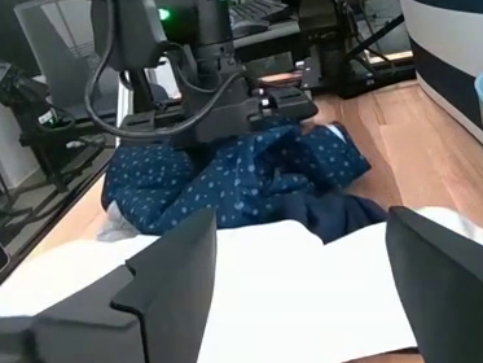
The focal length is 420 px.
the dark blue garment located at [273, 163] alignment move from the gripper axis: 0.004 m to the left, 0.080 m down
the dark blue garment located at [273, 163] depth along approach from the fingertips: 0.237 m
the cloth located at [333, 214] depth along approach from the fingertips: 0.191 m
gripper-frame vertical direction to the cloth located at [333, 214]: down
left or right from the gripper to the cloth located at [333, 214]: right
